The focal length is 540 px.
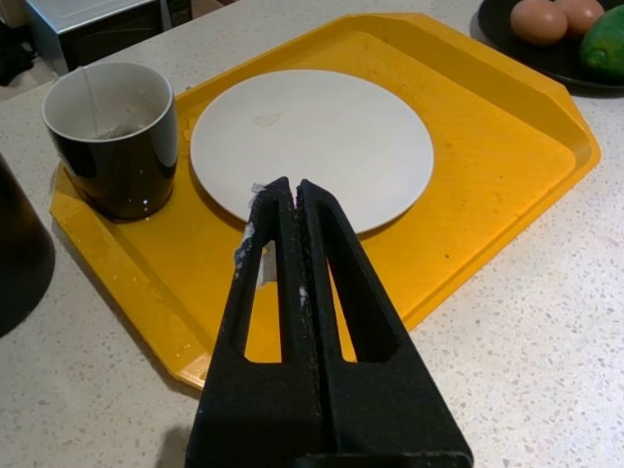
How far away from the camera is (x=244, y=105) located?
0.493 metres

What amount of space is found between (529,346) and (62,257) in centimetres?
33.4

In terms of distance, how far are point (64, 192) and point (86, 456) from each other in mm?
197

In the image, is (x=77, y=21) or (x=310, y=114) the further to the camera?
(x=77, y=21)

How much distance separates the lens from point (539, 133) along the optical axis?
52.3 centimetres

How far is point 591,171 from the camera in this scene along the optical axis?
0.497m

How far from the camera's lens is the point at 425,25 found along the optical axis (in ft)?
1.887

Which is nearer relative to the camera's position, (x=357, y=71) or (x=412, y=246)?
(x=412, y=246)

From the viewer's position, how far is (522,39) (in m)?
0.598

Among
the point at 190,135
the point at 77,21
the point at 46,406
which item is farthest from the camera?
the point at 77,21

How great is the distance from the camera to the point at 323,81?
0.521m

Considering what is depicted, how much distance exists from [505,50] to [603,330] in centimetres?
31.9

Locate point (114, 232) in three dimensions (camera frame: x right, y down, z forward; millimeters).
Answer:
(-155, -1, 400)

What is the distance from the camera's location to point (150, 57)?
1.820 feet

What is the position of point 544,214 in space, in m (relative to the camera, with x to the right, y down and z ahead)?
(0.188, -0.016, 0.461)

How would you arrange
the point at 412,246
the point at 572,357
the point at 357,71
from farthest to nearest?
the point at 357,71 → the point at 412,246 → the point at 572,357

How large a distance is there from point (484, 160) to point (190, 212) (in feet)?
0.866

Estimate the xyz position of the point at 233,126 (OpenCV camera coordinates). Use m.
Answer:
(-0.072, -0.097, 0.477)

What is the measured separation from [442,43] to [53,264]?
1.419ft

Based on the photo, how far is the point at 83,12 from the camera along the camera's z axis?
1606 mm

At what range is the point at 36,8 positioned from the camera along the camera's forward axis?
5.238ft

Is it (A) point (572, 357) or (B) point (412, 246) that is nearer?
(A) point (572, 357)

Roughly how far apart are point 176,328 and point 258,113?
238 millimetres
